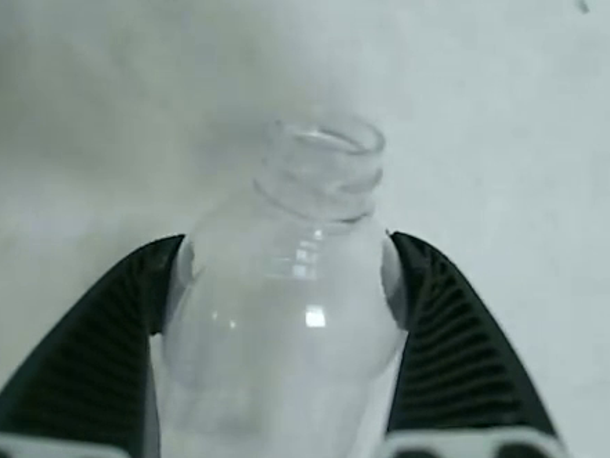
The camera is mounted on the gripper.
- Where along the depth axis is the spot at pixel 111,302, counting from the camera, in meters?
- 0.108 meters
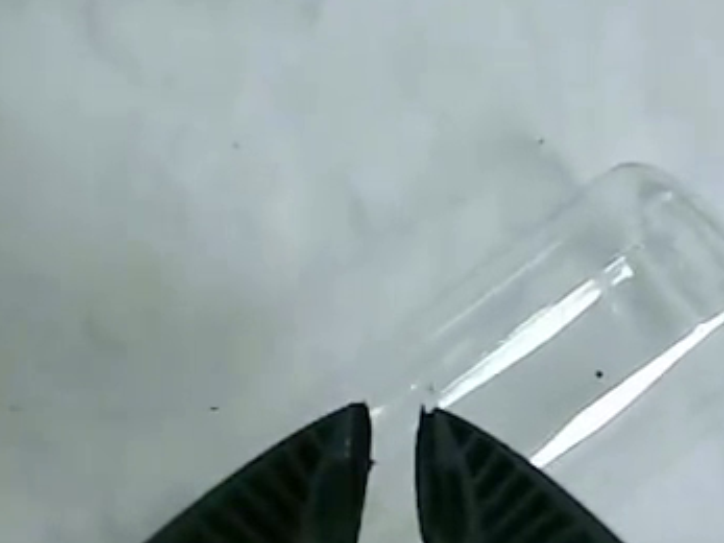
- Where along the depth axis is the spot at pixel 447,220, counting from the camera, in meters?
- 0.197 meters
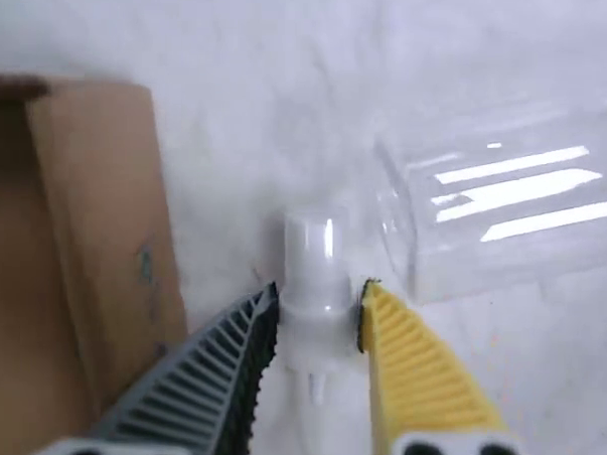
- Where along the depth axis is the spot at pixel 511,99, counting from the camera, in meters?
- 0.137 meters
